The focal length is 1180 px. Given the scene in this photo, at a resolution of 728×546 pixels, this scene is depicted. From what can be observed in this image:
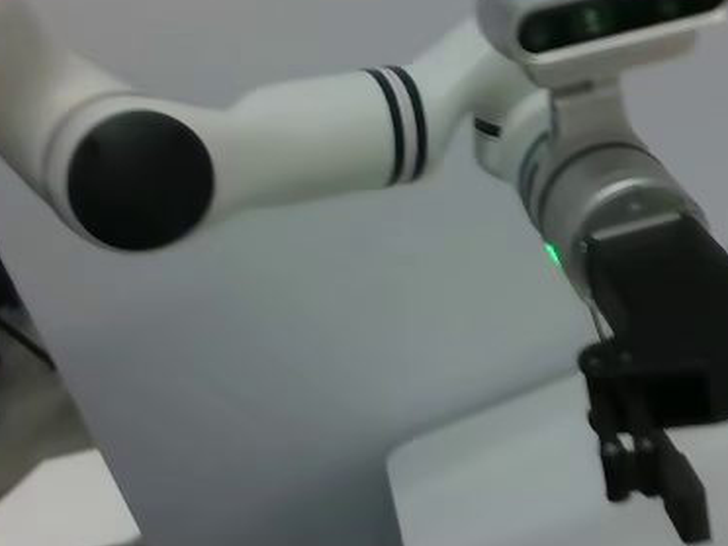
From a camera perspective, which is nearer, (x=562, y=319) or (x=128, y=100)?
(x=128, y=100)

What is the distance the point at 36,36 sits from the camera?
500 mm

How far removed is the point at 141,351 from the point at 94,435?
0.257 feet

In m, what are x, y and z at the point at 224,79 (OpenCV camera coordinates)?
(-0.098, -0.137, 0.854)

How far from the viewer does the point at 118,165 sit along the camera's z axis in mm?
492

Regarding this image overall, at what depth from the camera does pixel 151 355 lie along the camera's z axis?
90.4 centimetres

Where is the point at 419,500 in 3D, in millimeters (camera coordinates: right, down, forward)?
(39, 159, 829)

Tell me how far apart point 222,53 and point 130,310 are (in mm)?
201

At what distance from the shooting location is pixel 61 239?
0.876 meters

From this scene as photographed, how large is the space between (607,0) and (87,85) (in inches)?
8.56

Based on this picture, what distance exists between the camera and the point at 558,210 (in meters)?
0.514

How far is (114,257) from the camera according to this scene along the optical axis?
884mm

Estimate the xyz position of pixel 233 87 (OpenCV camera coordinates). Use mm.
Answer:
(-92, -132, 856)

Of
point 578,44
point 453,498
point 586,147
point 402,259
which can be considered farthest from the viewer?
point 402,259

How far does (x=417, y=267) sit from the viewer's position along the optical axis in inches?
35.71

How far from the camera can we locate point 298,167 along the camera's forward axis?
52.9 centimetres

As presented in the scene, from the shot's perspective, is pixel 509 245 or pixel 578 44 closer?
pixel 578 44

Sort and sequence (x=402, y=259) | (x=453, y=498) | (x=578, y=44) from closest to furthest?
(x=578, y=44) → (x=453, y=498) → (x=402, y=259)

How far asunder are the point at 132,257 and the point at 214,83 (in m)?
0.142

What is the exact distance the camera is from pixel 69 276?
2.898 feet

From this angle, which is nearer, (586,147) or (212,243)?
(586,147)

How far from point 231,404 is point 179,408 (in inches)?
1.55

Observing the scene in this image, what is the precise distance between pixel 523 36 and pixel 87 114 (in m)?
0.180
